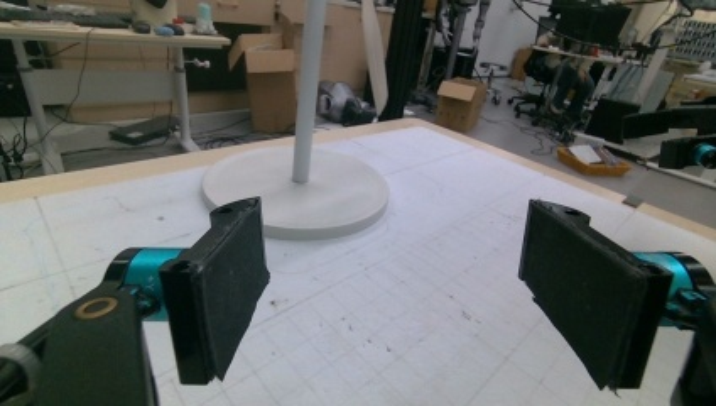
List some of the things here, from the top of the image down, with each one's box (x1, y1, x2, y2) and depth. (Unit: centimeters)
1. cardboard box: [280, 0, 393, 95]; 315.7 cm
2. black computer monitor: [556, 5, 632, 49]; 318.2 cm
3. white desk: [0, 22, 230, 174]; 157.5 cm
4. cardboard box: [228, 32, 297, 132]; 208.5 cm
5. cardboard box: [510, 47, 532, 81]; 410.7 cm
6. black office chair: [508, 51, 556, 125]; 397.8 cm
7. cardboard box: [436, 78, 486, 132]; 291.9 cm
8. black computer monitor: [584, 98, 640, 144]; 301.8 cm
9. white desk: [0, 120, 716, 406]; 28.9 cm
10. white round base stand: [203, 147, 390, 240]; 40.5 cm
11. cardboard box: [557, 147, 630, 176]; 260.3 cm

